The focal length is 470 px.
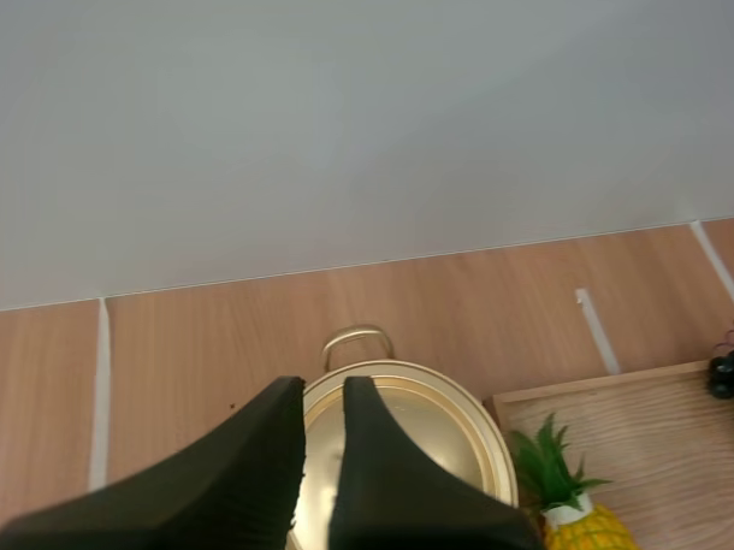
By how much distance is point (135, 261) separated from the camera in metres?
0.386

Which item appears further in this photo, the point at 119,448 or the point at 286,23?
the point at 119,448

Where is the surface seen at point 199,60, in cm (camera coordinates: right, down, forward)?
(-8.2, -10.5, 23.0)

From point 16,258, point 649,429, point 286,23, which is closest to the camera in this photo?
point 286,23

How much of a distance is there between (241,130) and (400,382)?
0.198m

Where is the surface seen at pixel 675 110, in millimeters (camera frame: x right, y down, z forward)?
(224, -120, 333)

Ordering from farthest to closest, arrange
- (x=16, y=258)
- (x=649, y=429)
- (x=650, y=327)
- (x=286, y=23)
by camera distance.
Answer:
(x=650, y=327) → (x=649, y=429) → (x=16, y=258) → (x=286, y=23)

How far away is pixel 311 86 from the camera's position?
25.7 centimetres

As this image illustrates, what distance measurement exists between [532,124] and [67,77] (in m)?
0.274

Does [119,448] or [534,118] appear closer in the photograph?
[534,118]

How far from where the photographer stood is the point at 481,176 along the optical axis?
14.28 inches

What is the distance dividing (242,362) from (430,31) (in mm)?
300

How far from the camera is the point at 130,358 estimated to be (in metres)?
0.407

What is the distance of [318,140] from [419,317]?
0.207 meters

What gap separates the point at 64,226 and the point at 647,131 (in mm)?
432

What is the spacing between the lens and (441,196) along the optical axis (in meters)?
0.377

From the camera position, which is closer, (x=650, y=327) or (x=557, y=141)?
(x=557, y=141)

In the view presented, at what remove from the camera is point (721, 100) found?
333 mm

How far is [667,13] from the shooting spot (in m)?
0.256

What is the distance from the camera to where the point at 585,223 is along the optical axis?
46.7cm

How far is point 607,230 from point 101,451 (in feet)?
1.694

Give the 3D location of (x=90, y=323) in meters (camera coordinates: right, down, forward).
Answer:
(-0.247, 0.043, 0.419)

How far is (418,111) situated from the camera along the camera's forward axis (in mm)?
288
